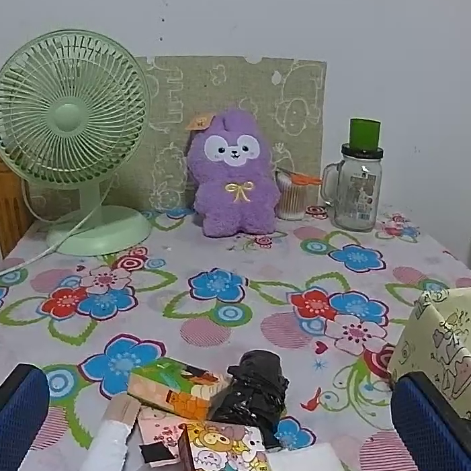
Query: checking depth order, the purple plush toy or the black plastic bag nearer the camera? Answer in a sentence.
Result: In the depth comparison of the purple plush toy and the black plastic bag, the closer one is the black plastic bag.
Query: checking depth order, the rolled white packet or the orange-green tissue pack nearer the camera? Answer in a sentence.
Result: In the depth comparison of the rolled white packet and the orange-green tissue pack, the closer one is the rolled white packet.
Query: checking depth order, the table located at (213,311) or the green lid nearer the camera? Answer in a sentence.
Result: In the depth comparison of the table and the green lid, the closer one is the table.
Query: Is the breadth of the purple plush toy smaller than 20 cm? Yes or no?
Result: yes
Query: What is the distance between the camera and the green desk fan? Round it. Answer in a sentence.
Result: The green desk fan sits 49 cm from the camera.
